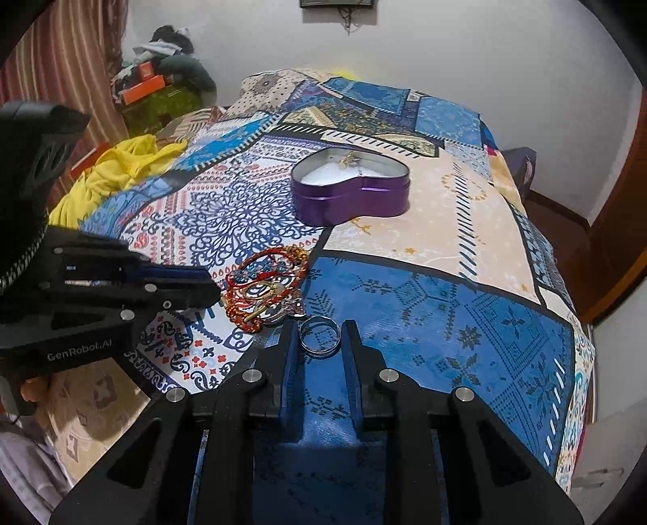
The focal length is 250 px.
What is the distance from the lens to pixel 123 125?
1.172 meters

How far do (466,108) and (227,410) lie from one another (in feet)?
2.788

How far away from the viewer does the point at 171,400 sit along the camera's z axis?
6.1 cm

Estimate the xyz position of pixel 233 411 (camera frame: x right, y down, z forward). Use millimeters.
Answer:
(-23, 41, 60)

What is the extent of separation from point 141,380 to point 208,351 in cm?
4.5

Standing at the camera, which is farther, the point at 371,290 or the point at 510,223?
the point at 510,223

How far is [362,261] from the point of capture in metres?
0.157

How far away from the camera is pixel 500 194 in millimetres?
228

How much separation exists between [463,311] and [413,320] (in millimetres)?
31

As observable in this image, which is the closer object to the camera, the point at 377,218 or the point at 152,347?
the point at 152,347

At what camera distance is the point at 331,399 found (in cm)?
10.1

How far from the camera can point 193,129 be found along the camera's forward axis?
873 mm

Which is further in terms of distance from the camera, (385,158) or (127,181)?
(127,181)

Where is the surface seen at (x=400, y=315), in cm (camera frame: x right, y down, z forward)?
(4.6, 2.6, 12.6)

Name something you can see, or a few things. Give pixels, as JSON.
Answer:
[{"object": "larger silver ring", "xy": [320, 336]}]

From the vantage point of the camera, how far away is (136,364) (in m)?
0.110

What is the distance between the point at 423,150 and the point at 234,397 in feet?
1.159

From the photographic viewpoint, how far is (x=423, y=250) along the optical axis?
0.514ft
